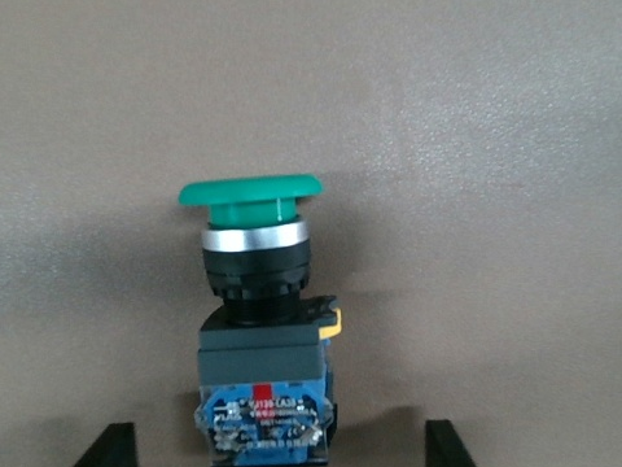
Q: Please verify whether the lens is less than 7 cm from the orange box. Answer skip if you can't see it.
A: skip
Q: Give me the depth of pixel (391,225). Use centimetres. Roughly is fine. Just the number.
A: 16
